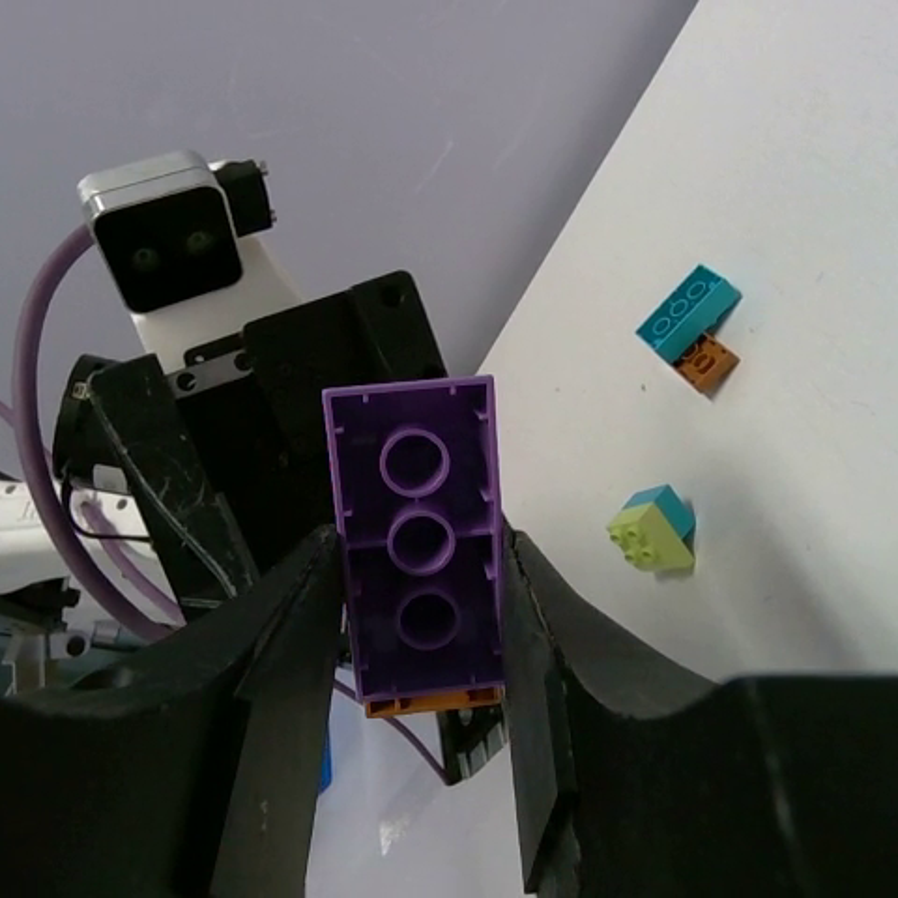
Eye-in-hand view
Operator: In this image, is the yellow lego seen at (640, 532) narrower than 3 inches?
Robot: yes
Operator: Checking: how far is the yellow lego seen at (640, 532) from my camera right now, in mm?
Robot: The yellow lego seen at (640, 532) sits about 455 millimetres away.
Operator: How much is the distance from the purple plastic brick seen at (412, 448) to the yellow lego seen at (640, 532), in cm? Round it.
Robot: ~34 centimetres
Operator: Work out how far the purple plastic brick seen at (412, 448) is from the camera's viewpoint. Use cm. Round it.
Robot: The camera is 14 centimetres from the purple plastic brick seen at (412, 448).
